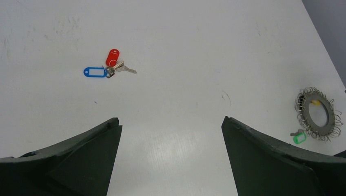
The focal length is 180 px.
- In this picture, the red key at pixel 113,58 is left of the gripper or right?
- Left.
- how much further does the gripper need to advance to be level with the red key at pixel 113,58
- 24.6 centimetres.
